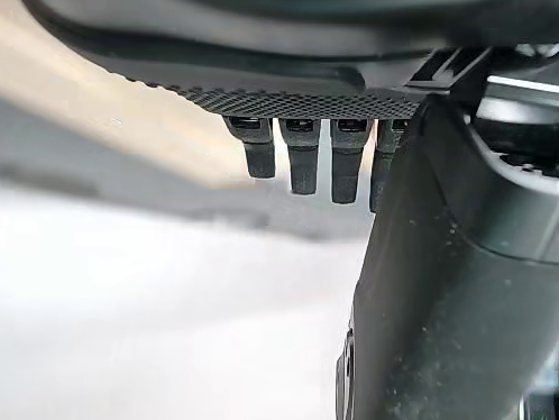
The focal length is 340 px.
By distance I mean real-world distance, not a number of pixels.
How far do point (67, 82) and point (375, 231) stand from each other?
0.229m

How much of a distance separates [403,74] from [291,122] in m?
0.071

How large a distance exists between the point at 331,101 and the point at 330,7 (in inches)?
1.49

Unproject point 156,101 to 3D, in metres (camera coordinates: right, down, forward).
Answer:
(-0.080, -0.072, 0.242)

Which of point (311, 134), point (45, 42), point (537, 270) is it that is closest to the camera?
point (537, 270)

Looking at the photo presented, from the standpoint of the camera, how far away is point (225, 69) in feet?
0.191

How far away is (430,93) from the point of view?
0.061m

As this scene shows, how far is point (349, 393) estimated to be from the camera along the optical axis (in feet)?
0.263

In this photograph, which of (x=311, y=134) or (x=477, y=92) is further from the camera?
(x=311, y=134)

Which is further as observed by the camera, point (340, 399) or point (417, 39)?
point (340, 399)

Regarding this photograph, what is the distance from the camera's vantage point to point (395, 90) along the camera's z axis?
6.9 centimetres

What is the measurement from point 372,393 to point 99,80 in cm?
23.0

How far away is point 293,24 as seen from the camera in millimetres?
47

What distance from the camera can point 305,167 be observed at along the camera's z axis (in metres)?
0.176

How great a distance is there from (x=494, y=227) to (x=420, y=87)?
0.108 feet

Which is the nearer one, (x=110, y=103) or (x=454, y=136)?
(x=454, y=136)

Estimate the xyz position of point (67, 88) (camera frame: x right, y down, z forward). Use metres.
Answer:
(-0.129, -0.075, 0.230)

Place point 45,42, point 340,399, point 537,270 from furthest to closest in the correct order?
1. point 45,42
2. point 340,399
3. point 537,270

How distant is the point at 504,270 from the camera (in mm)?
42

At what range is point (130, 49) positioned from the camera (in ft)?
0.187

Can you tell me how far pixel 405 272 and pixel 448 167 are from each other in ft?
0.060

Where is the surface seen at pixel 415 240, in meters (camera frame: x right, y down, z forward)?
(0.022, 0.005, 0.052)

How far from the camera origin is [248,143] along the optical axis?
0.144 metres
